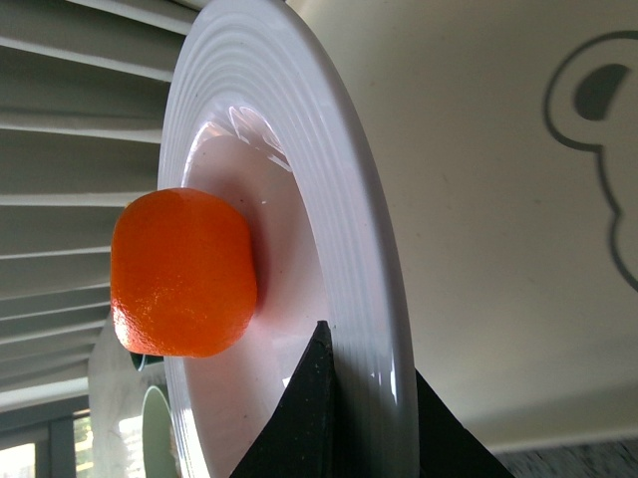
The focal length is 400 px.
(1) Verify: width of the orange > 10 cm?
Solution: no
(2) Quick one: depth of the orange?
Solution: Approximately 14.3 cm.
(3) Camera-to-plate at (264,158) range?
Solution: Close to 14.7 cm.
